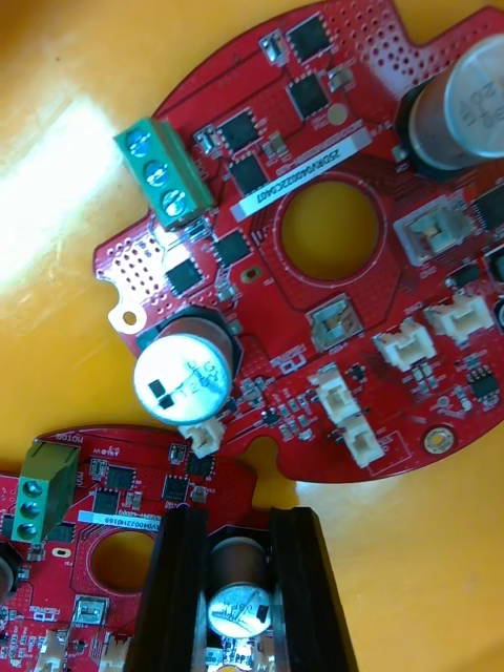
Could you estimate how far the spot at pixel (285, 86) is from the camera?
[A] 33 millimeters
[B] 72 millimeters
B
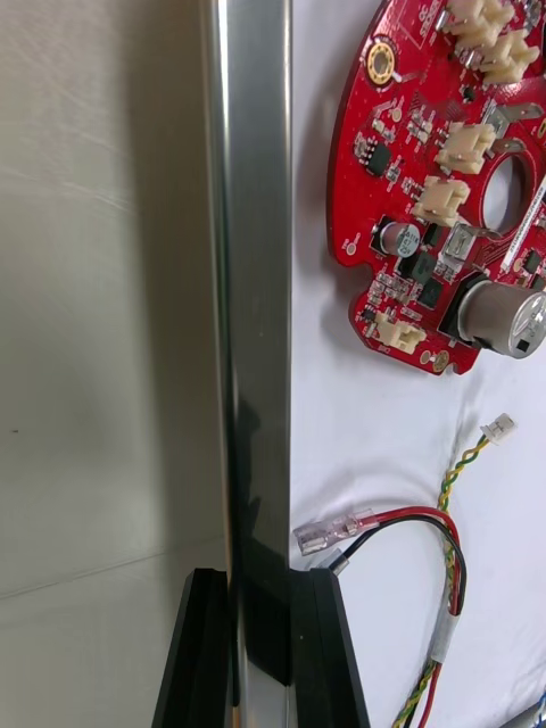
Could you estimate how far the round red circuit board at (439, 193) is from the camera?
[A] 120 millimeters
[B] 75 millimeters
A
